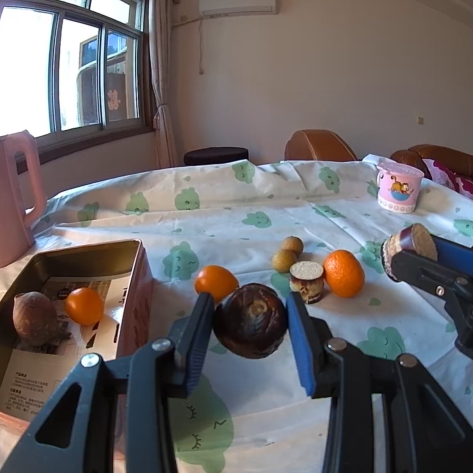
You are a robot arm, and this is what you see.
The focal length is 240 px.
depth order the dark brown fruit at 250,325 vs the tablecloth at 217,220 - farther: The tablecloth.
